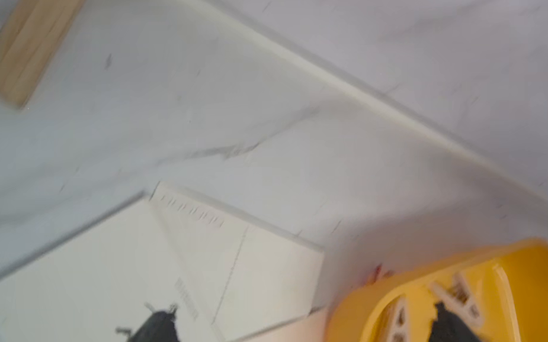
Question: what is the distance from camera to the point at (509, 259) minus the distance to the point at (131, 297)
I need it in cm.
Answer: 11.1 cm

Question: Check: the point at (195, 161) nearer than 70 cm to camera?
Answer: Yes

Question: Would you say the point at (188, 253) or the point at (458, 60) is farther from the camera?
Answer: The point at (458, 60)

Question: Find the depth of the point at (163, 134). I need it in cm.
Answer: 29.8 cm

